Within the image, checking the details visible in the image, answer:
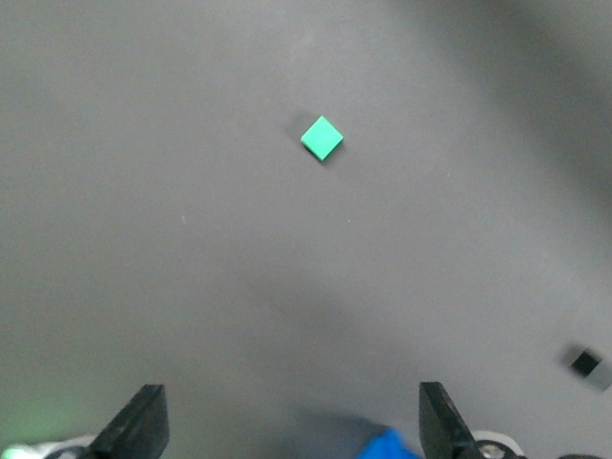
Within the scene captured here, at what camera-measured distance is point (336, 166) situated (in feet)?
1.774

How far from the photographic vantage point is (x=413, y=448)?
60.6 cm

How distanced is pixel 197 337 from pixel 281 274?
0.490ft

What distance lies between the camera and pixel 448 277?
1.830ft

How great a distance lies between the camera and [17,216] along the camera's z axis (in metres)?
0.572

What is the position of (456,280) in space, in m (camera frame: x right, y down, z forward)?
(0.197, 0.068, 0.558)

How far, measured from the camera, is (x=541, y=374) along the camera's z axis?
0.575m

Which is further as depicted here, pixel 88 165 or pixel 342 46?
pixel 88 165

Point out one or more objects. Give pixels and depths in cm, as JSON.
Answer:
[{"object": "green cube", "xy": [321, 140], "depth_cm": 52.5}, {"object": "black cube", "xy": [586, 362], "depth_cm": 56.8}]

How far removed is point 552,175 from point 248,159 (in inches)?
14.90

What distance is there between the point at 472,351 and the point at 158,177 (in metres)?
0.474

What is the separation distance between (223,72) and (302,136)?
0.120 metres

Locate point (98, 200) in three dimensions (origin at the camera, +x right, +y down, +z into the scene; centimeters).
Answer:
(-26.4, -3.7, 56.3)

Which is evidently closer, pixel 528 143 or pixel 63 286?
pixel 528 143

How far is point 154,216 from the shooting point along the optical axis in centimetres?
56.3

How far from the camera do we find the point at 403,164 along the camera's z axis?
21.09 inches

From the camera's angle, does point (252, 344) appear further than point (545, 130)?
Yes

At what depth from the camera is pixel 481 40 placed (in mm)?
506
